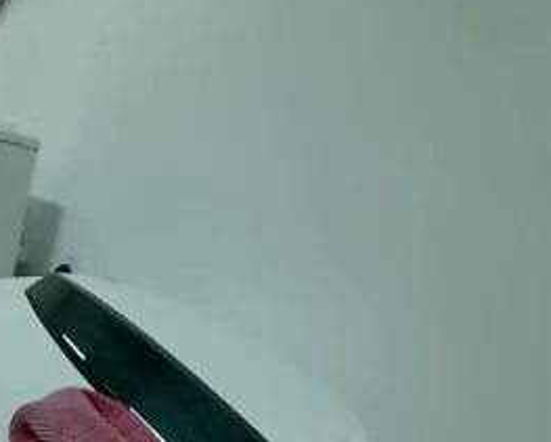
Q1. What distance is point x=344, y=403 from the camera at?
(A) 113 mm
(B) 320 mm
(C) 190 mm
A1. B

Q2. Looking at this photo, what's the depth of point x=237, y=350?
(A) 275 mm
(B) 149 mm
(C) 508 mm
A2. A

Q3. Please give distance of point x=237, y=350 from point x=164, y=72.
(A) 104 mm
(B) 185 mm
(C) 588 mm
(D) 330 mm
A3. C

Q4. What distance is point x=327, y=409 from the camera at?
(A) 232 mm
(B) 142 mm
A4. A

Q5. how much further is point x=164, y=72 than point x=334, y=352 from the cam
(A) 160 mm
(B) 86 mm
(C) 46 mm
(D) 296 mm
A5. D

